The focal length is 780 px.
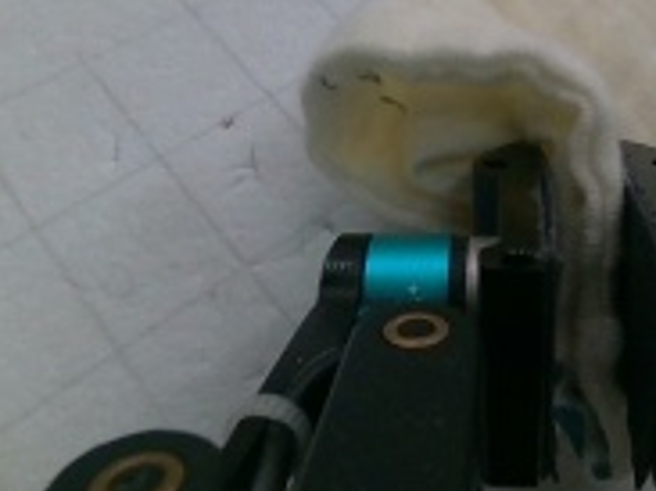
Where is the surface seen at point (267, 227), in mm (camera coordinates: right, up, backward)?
(-9, 3, -123)

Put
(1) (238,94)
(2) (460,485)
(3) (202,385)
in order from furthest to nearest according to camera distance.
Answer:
(1) (238,94) > (3) (202,385) > (2) (460,485)

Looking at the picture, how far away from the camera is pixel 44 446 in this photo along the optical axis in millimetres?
110

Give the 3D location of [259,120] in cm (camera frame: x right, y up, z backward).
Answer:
(-1.1, 2.1, -13.3)

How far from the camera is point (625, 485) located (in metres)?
0.094

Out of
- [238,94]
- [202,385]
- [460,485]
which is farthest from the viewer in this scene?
[238,94]

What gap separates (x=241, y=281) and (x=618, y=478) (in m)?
0.059

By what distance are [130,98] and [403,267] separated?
0.072m

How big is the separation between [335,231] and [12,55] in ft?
0.216

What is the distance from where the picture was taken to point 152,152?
0.428ft

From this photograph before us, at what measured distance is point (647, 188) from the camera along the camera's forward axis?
0.277 feet

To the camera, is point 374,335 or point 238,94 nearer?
point 374,335

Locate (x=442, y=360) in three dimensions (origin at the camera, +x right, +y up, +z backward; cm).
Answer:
(1.0, -1.0, -6.7)

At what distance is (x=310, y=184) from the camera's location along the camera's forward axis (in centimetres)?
11.3

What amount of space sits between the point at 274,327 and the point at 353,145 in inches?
1.13

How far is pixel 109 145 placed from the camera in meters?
0.131

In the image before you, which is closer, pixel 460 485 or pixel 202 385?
pixel 460 485

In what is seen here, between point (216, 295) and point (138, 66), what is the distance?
4.5cm

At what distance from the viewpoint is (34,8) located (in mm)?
146

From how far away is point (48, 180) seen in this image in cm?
12.9

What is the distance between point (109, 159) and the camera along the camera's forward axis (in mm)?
130
